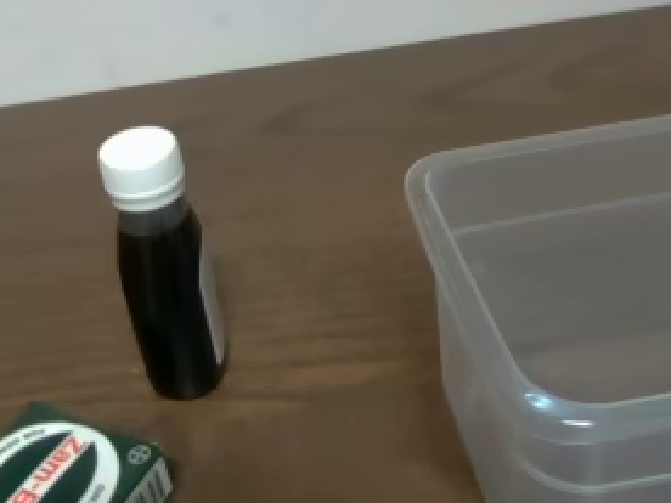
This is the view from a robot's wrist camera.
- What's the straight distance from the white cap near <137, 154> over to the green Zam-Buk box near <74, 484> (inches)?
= 4.7
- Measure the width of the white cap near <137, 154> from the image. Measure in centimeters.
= 3.0
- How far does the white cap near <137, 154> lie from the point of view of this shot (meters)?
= 0.298
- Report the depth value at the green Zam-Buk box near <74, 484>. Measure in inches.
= 11.0
